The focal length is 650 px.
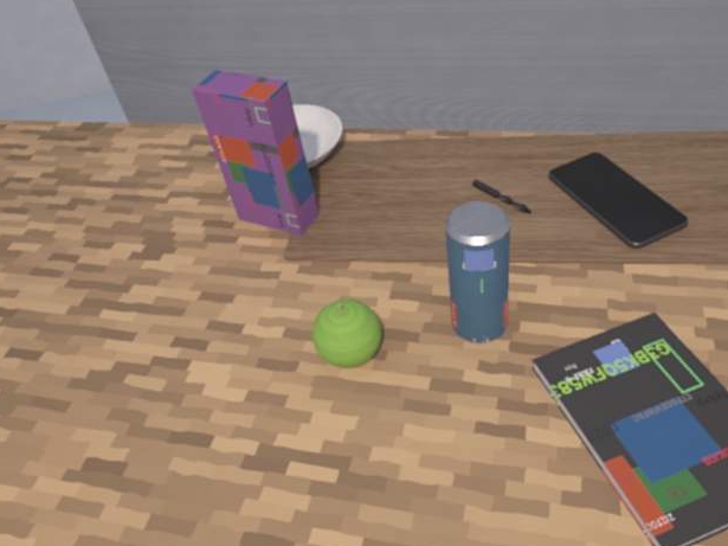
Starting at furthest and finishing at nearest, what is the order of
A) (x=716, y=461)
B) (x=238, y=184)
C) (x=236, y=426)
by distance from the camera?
(x=238, y=184) > (x=236, y=426) > (x=716, y=461)

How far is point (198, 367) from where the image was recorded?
0.637 metres

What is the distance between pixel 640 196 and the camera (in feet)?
2.314

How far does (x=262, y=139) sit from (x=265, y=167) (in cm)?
3.8

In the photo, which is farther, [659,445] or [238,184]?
[238,184]

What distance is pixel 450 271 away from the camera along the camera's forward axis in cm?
56.2

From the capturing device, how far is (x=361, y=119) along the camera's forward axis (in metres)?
1.318

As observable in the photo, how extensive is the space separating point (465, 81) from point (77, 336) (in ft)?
2.698

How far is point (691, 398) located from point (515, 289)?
191 millimetres

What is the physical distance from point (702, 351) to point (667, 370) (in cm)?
5.1

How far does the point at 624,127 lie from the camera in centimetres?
118.8

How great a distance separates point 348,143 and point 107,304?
365mm

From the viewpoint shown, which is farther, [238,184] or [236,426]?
[238,184]

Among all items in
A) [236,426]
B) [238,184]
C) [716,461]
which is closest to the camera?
[716,461]

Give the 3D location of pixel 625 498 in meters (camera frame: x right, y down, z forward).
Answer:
(0.195, 0.168, 0.483)

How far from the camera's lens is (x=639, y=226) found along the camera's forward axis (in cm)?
67.2

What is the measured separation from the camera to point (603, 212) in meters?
0.695

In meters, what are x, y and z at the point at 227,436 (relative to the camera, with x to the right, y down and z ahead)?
(-0.120, 0.144, 0.577)

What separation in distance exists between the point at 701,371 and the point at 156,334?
0.515 meters

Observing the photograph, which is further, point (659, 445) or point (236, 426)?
point (236, 426)

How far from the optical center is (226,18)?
4.039 ft

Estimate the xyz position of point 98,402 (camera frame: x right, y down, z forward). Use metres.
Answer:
(-0.252, 0.123, 0.625)

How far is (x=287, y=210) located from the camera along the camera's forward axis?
2.390 feet
